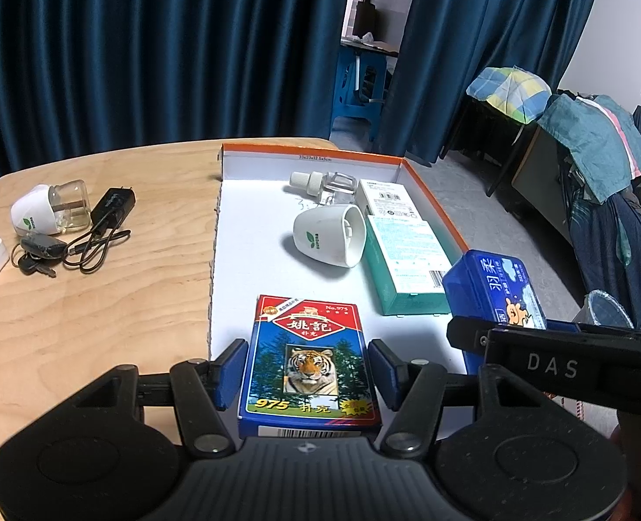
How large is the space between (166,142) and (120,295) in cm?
89.7

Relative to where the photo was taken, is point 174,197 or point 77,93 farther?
point 77,93

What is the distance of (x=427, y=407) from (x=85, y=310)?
26.7 cm

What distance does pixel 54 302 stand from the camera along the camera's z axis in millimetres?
215

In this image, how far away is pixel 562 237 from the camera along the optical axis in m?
1.34

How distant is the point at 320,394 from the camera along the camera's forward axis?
0.408 feet

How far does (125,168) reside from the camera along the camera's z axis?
378mm

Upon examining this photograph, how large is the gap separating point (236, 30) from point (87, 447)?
1030 mm

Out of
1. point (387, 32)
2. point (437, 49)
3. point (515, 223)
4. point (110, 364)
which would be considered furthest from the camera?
point (387, 32)

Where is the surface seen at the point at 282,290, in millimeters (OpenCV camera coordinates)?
(-33, 25, 276)

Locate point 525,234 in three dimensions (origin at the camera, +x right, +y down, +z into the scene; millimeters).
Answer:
(926, -124, 1257)

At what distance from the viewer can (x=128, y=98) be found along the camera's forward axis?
2.711 feet

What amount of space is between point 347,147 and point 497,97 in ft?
2.53

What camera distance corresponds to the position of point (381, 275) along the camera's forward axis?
0.924ft

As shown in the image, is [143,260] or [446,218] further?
[446,218]

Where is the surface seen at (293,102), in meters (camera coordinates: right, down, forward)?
(-0.091, -0.557, 1.048)

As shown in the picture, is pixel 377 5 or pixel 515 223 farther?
pixel 377 5

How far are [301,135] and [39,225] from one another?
984mm

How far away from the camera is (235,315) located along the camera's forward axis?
249mm

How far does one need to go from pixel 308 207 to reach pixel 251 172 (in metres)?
0.09

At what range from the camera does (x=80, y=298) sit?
0.23 meters

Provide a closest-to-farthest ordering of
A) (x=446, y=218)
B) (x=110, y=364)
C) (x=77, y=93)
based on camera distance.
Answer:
(x=110, y=364) < (x=446, y=218) < (x=77, y=93)

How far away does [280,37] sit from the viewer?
85.8 centimetres
